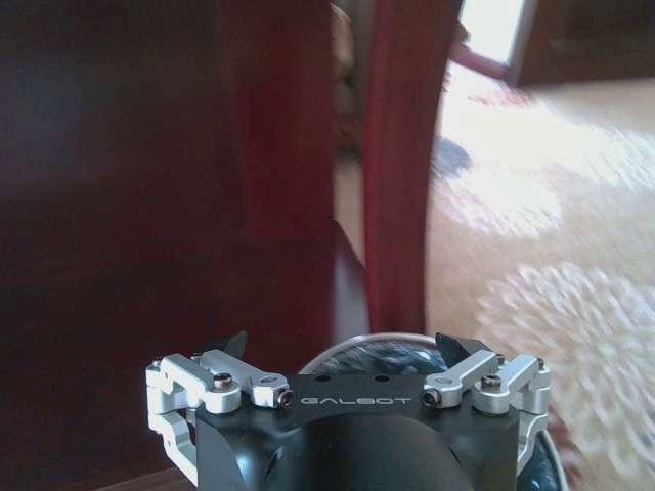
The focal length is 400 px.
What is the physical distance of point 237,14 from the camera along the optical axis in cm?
59.0

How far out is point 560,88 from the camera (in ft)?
6.041
